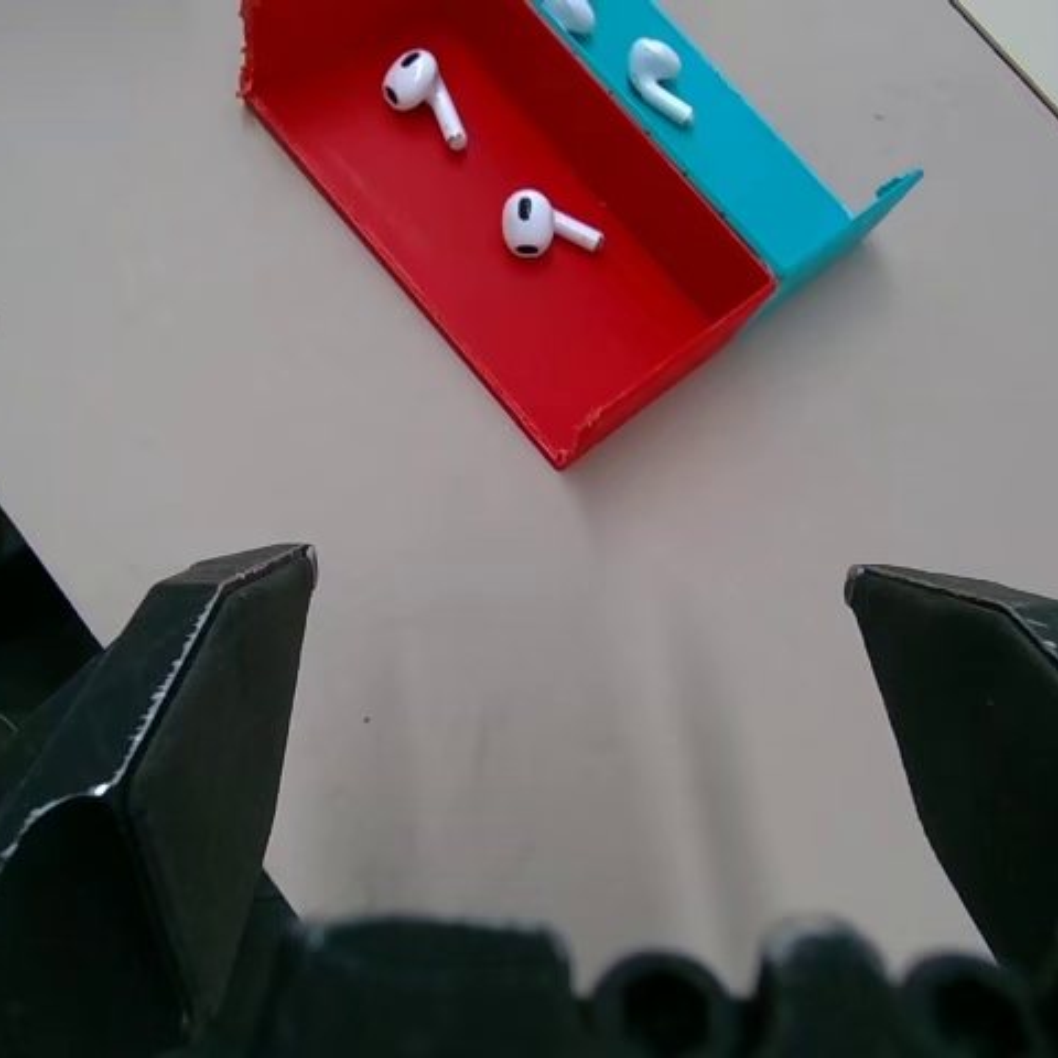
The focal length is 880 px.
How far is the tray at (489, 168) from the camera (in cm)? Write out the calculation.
Real span ≈ 8.1 cm
Opposite edges: (382, 259), (594, 80)
Span in pixels = sqrt((594 - 382)^2 + (259 - 80)^2) = 277 px
Depth = focal length * real span / span in pixels = 880 * 8.1 / 277 = 25.7 cm
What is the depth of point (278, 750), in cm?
9.1
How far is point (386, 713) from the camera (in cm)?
21.2
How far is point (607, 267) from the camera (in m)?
0.267
